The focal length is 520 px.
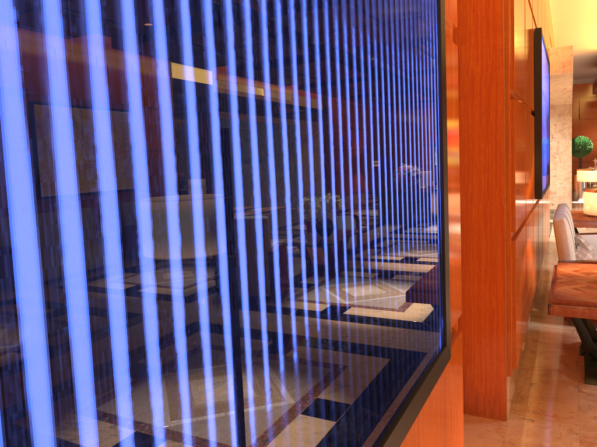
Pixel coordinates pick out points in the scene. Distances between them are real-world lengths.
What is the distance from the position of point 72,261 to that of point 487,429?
3.14m

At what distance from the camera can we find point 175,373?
33 cm

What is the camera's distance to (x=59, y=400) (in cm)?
25

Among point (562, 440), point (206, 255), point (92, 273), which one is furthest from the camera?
point (562, 440)

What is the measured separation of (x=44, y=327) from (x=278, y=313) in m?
0.23

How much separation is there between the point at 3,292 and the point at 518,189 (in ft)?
10.4

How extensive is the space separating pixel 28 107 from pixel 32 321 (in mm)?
99

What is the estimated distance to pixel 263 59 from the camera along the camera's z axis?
421 mm

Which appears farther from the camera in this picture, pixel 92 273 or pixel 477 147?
pixel 477 147

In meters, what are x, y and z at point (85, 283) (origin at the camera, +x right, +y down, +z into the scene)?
(-0.11, 0.04, 0.27)

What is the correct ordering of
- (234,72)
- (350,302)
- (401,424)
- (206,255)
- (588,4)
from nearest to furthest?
(206,255) → (234,72) → (350,302) → (401,424) → (588,4)

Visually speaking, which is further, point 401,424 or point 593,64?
point 593,64

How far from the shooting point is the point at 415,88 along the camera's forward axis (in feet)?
2.74

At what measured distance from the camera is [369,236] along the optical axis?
645mm

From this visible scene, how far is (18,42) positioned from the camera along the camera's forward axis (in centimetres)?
23

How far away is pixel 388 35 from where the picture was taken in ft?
2.33

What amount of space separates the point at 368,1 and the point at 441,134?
41cm

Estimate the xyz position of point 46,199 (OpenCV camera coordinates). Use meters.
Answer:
(-0.12, 0.00, 0.25)

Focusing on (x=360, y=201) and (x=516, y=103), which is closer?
(x=360, y=201)

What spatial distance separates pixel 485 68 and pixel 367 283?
2.56 m

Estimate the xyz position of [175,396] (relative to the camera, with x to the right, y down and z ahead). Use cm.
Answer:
(-8, 12, 33)

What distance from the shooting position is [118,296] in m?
0.29

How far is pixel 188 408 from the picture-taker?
338mm
